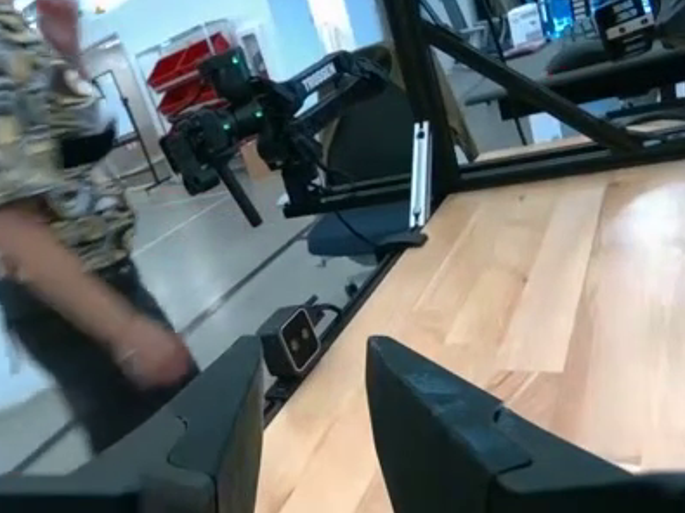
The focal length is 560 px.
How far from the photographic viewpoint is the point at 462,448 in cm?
6.8

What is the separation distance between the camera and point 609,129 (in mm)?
706

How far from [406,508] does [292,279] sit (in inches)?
114.59

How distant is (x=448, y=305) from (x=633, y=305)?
14.1 cm

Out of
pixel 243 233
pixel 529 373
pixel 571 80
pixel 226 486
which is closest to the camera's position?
pixel 226 486

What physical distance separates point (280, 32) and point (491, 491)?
592.0 centimetres

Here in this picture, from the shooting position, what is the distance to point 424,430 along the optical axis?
0.080 meters

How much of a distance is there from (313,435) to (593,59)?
2.916 feet

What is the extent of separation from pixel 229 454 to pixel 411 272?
1.808 feet

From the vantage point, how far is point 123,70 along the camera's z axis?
5.442m

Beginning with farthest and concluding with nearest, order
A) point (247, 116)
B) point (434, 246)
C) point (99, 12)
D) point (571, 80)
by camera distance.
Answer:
point (99, 12), point (571, 80), point (247, 116), point (434, 246)

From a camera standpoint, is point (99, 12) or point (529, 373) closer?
point (529, 373)

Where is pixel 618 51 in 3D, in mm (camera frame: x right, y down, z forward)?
(262, -198, 581)

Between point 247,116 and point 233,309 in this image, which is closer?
point 247,116

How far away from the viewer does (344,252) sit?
2047mm

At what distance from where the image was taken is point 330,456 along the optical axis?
0.366 m

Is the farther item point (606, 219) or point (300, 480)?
point (606, 219)

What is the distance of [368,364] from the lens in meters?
0.103

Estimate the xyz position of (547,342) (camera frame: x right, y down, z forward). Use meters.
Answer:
(0.145, 0.062, 0.428)

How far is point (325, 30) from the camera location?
546.4 centimetres

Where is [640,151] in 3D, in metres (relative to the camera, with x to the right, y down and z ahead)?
(0.341, -0.121, 0.701)

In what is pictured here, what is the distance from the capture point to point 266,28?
5.493 meters

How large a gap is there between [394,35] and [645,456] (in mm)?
588
